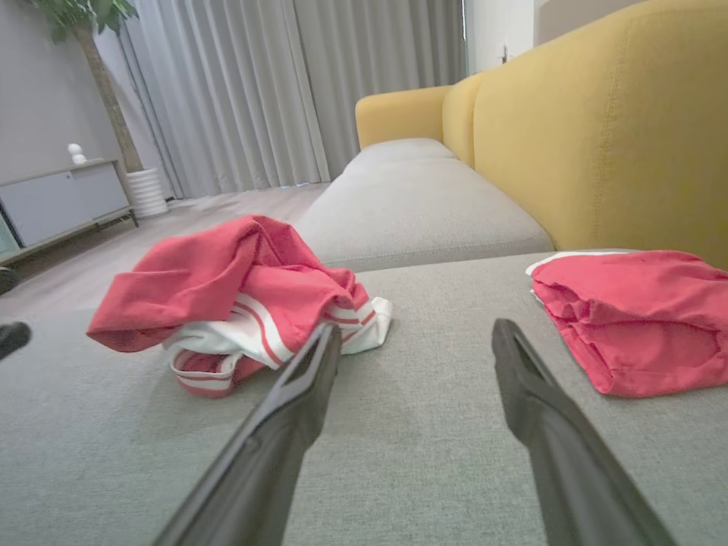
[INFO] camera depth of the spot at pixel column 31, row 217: 222.0 cm
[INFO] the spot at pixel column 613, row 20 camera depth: 54.0 cm
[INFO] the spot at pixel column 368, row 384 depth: 27.3 cm
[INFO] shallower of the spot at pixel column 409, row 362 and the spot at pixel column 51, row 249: the spot at pixel column 409, row 362
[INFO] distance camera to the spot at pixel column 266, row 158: 385.2 cm
